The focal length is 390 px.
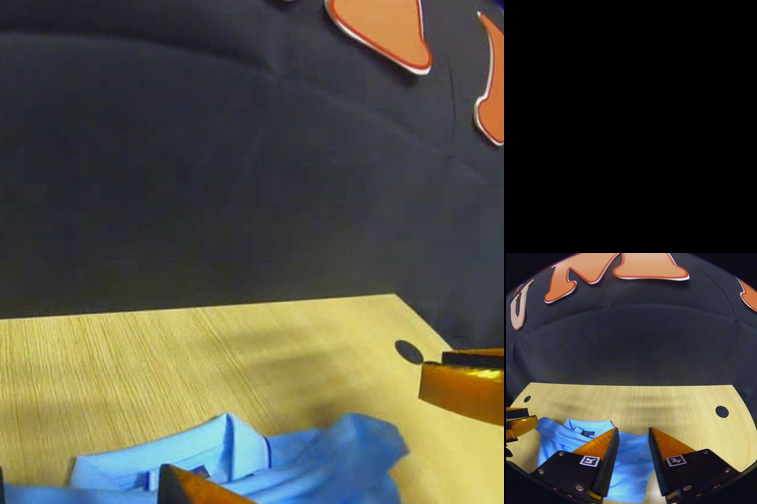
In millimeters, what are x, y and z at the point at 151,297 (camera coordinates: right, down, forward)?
(-107, 55, 392)

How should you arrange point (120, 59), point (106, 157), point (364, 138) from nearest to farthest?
point (120, 59)
point (106, 157)
point (364, 138)

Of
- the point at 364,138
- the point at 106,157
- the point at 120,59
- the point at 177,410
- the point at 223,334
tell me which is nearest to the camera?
the point at 120,59

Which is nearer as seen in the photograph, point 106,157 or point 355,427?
point 106,157

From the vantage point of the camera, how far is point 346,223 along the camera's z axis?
0.452 m

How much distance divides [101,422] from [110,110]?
0.902 ft

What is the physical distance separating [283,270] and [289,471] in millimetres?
258

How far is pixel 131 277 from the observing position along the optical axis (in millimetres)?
353

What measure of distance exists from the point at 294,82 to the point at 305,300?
350 millimetres

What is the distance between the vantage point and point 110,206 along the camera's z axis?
0.287 meters

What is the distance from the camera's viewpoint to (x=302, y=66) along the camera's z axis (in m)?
0.287

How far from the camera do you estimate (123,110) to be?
24.5 centimetres

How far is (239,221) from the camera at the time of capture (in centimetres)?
36.5

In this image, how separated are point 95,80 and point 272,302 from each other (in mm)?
380

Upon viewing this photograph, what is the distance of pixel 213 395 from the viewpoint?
0.334 metres

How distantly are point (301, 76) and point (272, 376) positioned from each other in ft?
1.062

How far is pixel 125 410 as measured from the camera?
280 mm

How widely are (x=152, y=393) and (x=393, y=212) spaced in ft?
1.283

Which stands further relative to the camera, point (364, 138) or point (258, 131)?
point (364, 138)

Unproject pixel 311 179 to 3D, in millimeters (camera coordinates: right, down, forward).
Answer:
(62, -79, 369)

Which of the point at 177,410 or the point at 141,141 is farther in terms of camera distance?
the point at 177,410

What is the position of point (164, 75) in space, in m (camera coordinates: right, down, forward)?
(-0.046, -0.144, 0.243)

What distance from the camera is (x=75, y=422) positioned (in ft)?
0.815
